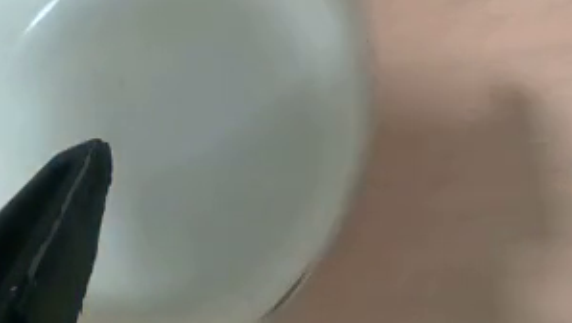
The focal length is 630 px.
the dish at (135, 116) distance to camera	0.205m
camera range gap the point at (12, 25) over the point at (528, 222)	0.053m
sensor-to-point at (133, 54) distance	0.211m
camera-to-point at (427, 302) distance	0.165m
